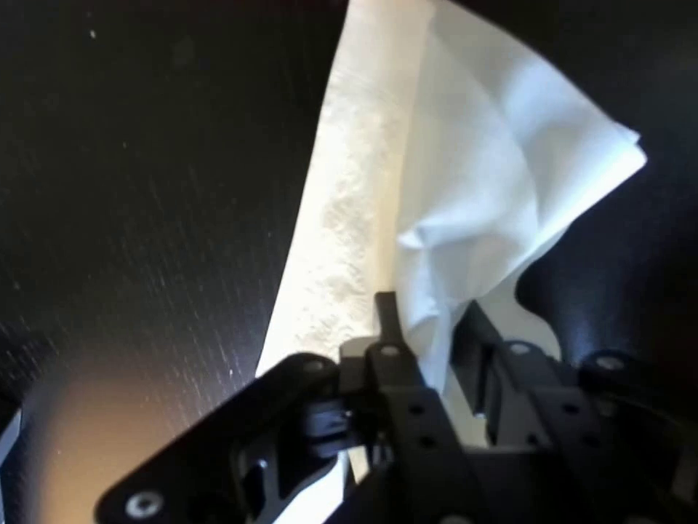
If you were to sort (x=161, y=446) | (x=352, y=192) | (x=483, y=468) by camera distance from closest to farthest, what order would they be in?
1. (x=483, y=468)
2. (x=352, y=192)
3. (x=161, y=446)

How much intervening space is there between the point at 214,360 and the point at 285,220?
0.263ft

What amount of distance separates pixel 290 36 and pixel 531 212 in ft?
0.28

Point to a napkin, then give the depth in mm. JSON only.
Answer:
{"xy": [479, 160], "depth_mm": 148}

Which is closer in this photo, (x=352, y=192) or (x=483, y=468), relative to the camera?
(x=483, y=468)

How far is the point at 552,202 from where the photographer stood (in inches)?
6.01

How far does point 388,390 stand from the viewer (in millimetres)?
104

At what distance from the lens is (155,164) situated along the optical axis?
0.591 feet

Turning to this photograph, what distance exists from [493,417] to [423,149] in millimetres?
75

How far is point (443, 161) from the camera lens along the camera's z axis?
0.15m

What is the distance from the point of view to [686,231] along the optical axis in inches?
7.78

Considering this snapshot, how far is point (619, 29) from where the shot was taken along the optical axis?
0.16 meters

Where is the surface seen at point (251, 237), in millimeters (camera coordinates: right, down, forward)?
(-36, -9, 197)

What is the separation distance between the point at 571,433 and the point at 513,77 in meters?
0.10

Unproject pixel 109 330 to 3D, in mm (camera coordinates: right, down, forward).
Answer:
(-102, 29, 224)

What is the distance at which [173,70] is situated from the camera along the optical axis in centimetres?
16.3

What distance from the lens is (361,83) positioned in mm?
161

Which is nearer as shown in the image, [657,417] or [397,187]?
[657,417]
